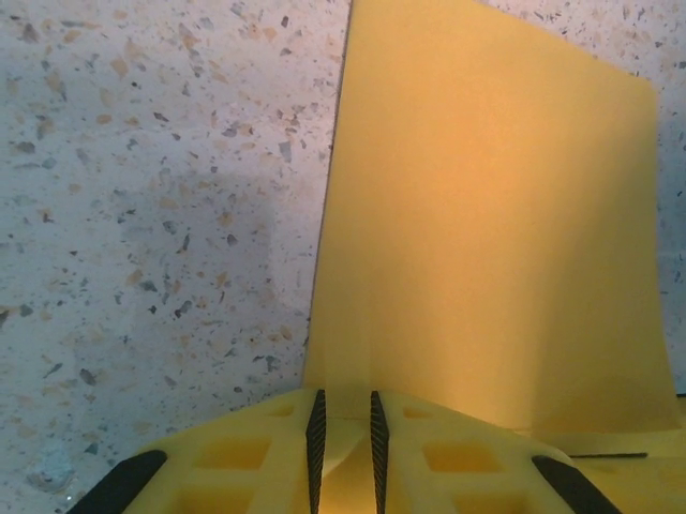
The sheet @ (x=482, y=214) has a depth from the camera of 4 in.
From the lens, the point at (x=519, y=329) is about 5 in away.
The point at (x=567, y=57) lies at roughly 4 in from the camera.
